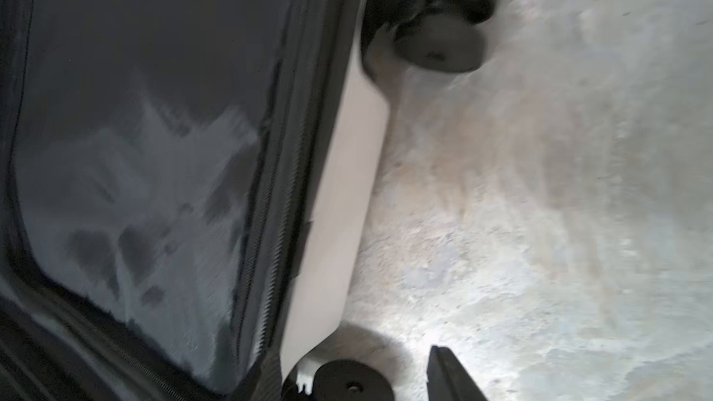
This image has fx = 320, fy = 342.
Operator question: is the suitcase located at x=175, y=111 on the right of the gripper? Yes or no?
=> No.
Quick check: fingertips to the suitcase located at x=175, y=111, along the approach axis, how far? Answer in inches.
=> 4.5 inches.
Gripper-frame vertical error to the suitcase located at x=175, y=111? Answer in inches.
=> Up 1.4 inches.
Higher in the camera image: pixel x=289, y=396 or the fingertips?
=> The fingertips.
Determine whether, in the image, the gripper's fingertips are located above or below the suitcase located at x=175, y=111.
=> Below.
